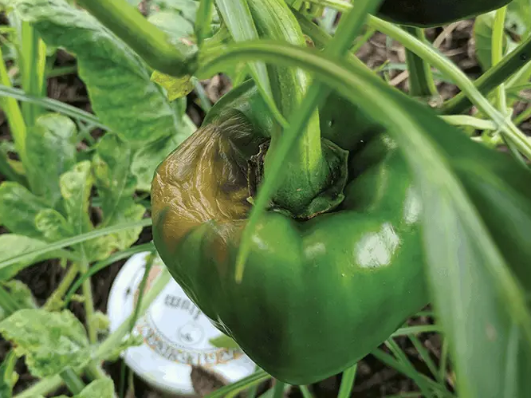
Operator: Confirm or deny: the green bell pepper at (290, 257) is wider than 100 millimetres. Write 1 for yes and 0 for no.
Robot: 0
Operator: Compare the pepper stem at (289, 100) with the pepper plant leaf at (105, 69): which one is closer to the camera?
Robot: the pepper stem
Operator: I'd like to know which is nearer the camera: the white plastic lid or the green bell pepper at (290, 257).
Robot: the green bell pepper
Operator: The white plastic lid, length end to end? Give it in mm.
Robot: 73 millimetres
